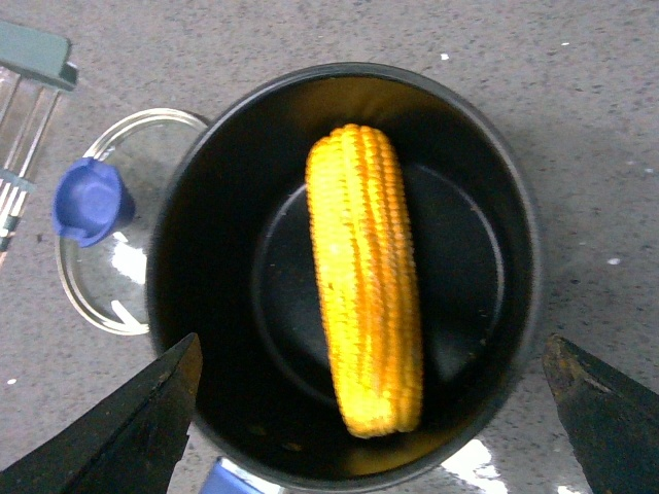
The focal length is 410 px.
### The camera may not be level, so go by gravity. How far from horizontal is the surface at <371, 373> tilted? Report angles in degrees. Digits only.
9

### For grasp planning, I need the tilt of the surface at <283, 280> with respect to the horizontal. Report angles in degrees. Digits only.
1

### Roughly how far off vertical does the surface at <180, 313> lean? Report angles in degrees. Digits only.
7

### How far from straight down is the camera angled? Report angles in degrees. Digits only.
23

